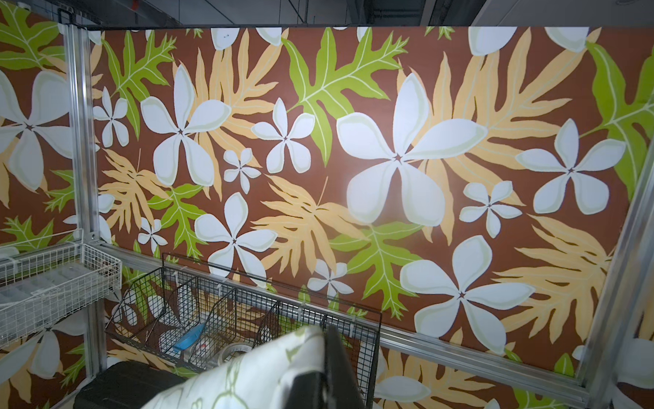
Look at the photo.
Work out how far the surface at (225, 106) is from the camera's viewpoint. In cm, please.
It's 53.5 centimetres away.

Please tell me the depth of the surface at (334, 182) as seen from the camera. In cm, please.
Close to 50.6 centimetres.

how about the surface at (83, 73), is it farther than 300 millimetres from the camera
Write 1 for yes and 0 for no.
1

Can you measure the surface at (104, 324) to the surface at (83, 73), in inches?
27.3 inches or so.

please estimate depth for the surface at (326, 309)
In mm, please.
Approximately 556 millimetres.

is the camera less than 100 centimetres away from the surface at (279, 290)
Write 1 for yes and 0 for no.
1

